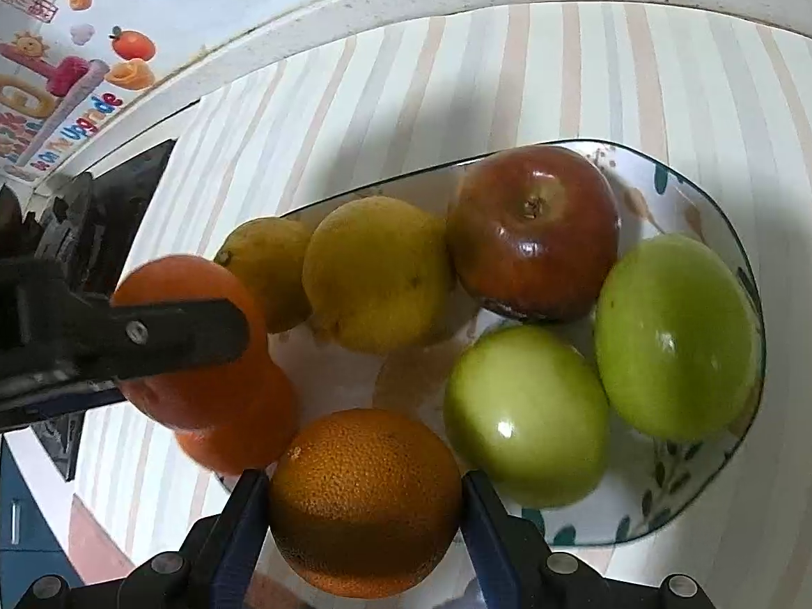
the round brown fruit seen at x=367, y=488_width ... 47 mm
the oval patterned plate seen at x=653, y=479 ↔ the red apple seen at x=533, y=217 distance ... 97 mm
